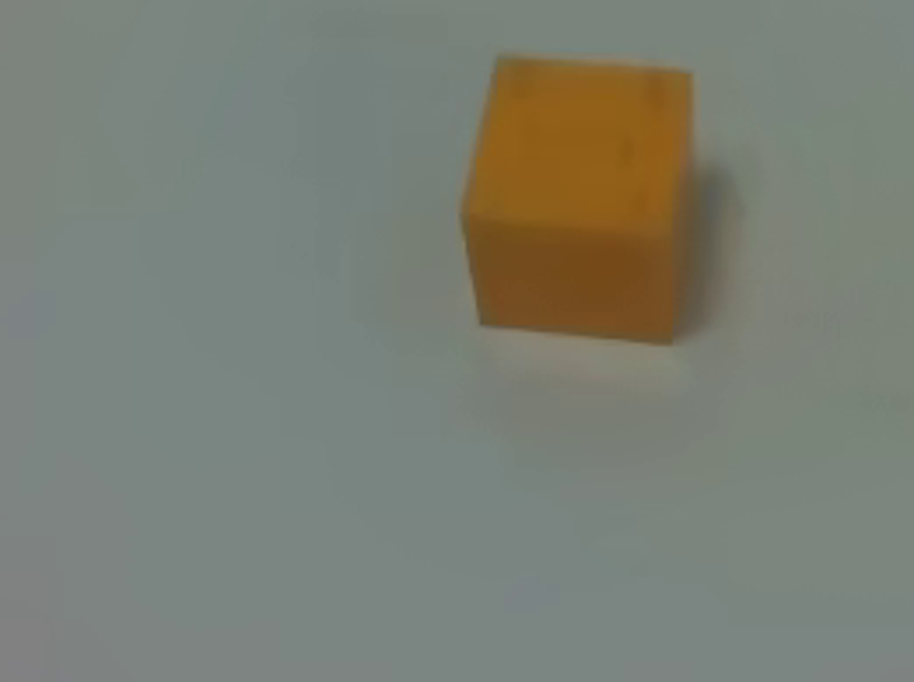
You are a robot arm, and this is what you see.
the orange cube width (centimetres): 4
